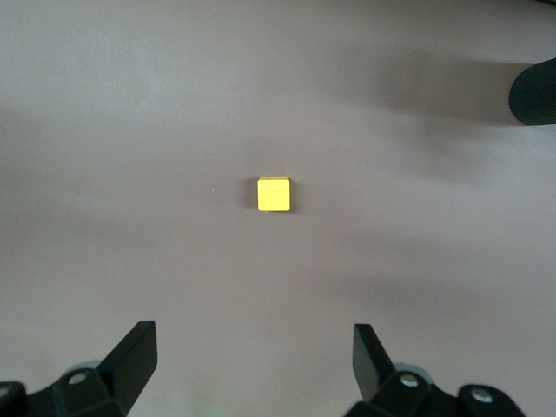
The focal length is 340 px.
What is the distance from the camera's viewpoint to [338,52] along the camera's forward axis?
53.2 centimetres

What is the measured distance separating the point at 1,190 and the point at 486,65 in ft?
2.763

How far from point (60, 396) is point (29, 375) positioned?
2.467ft

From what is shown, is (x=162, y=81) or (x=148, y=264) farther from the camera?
(x=148, y=264)

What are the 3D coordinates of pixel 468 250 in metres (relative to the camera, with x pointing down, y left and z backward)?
(0.072, -0.334, -0.591)

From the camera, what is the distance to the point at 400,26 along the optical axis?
20.56 inches

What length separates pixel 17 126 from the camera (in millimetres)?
562

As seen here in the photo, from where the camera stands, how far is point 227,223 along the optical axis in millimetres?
589

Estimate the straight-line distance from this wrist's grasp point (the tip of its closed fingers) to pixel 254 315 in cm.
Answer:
48.0

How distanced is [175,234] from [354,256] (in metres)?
0.319

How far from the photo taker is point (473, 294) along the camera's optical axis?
0.607 metres

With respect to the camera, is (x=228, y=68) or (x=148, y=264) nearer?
(x=228, y=68)

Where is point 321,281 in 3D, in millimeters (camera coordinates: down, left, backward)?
(128, -75, -607)

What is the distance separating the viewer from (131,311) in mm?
625

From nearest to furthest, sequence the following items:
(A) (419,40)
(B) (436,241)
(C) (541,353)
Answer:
(A) (419,40) < (B) (436,241) < (C) (541,353)

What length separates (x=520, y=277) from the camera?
0.599m

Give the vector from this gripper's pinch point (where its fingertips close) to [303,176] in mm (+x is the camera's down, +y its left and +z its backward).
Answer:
(-116, -51, -407)

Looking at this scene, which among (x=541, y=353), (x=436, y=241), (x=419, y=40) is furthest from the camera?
(x=541, y=353)

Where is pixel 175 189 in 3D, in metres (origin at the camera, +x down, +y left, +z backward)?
(-0.035, 0.181, -0.578)

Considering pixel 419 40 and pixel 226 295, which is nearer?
pixel 419 40

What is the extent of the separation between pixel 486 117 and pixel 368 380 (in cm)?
56.4

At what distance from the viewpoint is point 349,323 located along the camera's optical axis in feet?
2.041

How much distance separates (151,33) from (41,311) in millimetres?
541

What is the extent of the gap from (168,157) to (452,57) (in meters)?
0.488

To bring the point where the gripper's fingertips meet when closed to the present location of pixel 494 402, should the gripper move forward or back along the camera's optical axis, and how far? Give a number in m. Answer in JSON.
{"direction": "back", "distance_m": 0.072}

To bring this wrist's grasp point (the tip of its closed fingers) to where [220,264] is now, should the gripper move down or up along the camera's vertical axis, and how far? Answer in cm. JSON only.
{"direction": "down", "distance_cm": 3.8}

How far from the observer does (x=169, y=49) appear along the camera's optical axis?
534mm
